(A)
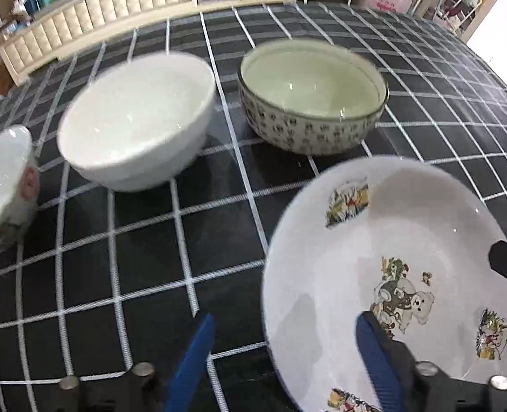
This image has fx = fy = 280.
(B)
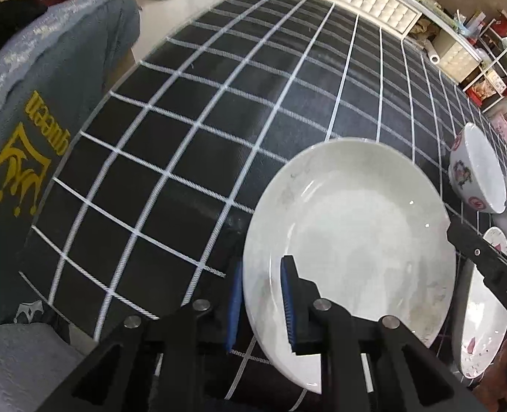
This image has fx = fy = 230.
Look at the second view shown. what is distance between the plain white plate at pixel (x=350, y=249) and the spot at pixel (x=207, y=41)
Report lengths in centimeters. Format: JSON {"estimate_cm": 24.7}
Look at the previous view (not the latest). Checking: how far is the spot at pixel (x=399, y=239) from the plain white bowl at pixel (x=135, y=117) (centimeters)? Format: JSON {"estimate_cm": 21.4}
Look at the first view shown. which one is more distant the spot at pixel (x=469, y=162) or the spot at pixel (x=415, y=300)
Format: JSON {"estimate": "spot at pixel (x=469, y=162)"}
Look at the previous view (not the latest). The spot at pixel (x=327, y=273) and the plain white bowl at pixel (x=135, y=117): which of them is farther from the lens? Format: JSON {"estimate": "plain white bowl at pixel (x=135, y=117)"}
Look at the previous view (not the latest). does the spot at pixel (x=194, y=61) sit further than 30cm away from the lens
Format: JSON {"estimate": false}
